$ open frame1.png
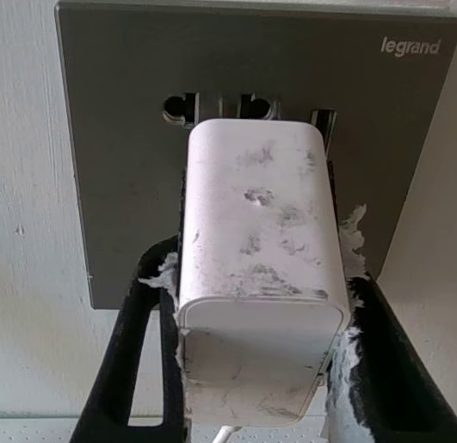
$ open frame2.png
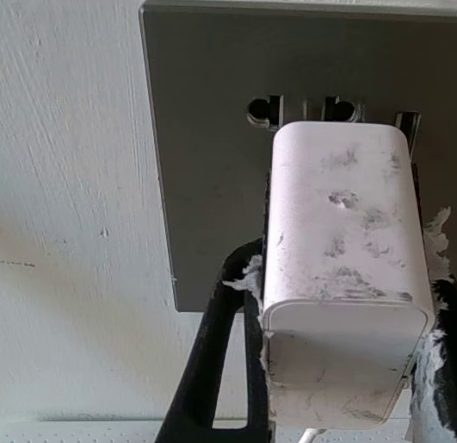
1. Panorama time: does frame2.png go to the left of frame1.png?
yes
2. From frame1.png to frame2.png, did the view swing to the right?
no
